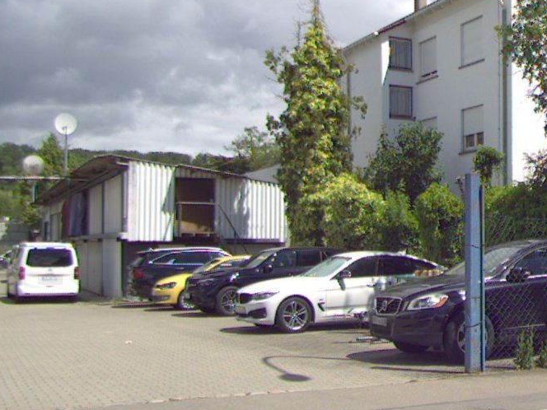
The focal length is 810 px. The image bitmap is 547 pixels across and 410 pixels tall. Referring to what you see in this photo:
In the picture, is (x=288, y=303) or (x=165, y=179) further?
(x=165, y=179)

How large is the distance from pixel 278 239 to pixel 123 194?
5.70 m

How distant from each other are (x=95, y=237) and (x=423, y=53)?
15.0 meters

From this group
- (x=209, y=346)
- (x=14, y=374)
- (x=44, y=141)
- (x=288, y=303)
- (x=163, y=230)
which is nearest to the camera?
(x=14, y=374)

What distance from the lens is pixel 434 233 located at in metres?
19.0

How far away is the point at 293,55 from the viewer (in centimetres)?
2746

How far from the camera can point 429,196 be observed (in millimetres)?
19051

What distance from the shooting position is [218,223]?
98.1 feet

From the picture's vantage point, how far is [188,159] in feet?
95.0

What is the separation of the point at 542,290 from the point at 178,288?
12795 millimetres

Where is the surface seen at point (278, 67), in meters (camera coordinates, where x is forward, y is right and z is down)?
(27.97, 0.21, -4.43)

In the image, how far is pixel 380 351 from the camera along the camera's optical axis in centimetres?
1116

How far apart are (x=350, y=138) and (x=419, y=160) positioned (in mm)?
7304

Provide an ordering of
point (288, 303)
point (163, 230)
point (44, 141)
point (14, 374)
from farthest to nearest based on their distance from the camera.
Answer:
point (44, 141) → point (163, 230) → point (288, 303) → point (14, 374)

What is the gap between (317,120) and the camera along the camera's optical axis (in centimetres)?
2684

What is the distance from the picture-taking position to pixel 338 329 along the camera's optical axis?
47.1 ft

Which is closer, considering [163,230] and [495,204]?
[495,204]

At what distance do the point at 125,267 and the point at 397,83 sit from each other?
11494 mm

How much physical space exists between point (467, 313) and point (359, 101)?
1845 centimetres

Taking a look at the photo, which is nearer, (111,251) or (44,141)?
(111,251)

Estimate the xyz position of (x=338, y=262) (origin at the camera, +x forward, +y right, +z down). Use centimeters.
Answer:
(1595, 126, 107)

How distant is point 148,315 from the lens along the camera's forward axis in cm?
1947

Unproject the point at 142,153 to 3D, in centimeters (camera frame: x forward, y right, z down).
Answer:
(2903, -425, -164)
